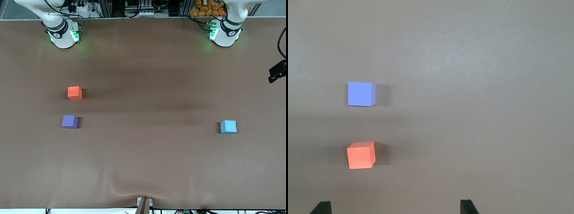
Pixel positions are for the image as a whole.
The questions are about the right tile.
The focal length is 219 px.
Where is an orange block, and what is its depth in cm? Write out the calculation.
Location: (361, 155)
Opposite edges: (348, 157), (375, 153)
Span in the image = √((375 - 348)² + (157 - 153)²) = 27 px
True span ≈ 8.0 cm
Depth = focal length × true span / span in the image = 219 × 8.0 / 27 = 64.9 cm
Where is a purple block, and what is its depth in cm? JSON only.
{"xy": [361, 93], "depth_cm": 55.5}
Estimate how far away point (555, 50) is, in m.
0.572
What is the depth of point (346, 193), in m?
0.685
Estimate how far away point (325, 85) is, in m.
0.618
